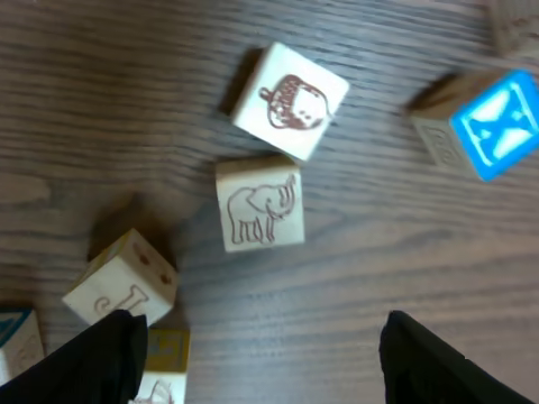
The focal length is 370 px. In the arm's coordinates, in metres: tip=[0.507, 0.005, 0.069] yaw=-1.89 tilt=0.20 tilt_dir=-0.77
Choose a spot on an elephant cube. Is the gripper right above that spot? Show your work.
Elephant cube: pixel (261, 202)
Spot straight below the gripper: (237, 256)
Error right in the image ≈ 0.008 m
Error up in the image ≈ 0.023 m
Image right, in the arm's axes = (cos(yaw), sin(yaw)) = (cos(-1.89), sin(-1.89)) = (-0.314, -0.949)
Image up, in the arm's axes = (-sin(yaw), cos(yaw)) = (0.949, -0.314)
Move = error right × image right + error up × image up = 0.008 × (-0.314, -0.949) + 0.023 × (0.949, -0.314) = (0.019, -0.015) m
Target = tip + move = (0.507, 0.005) + (0.019, -0.015) = (0.526, -0.010) m
Length of the move = √(0.019² + (-0.015)²) = 0.024 m
Lined up (within 0.02 m)? 0.024 ≥ 0.02, so no
